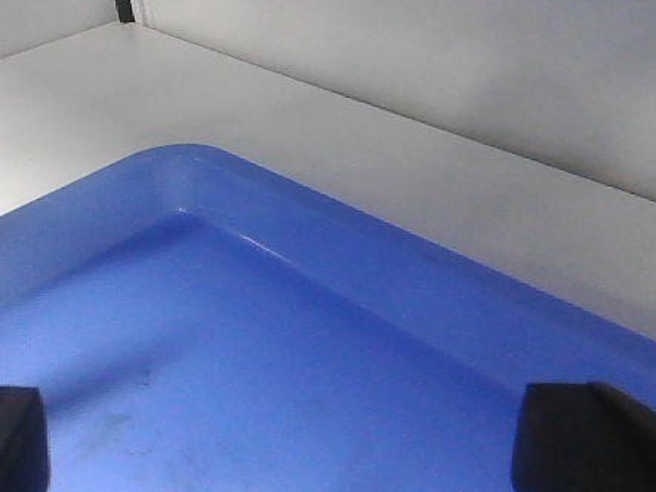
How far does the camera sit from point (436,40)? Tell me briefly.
It's about 0.42 m away.
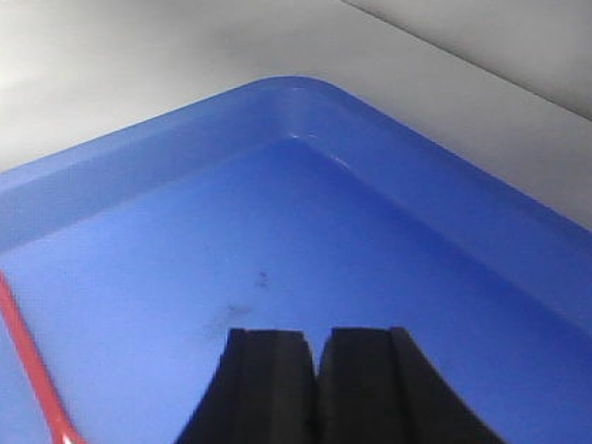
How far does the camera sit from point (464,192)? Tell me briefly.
It's about 0.33 m away.
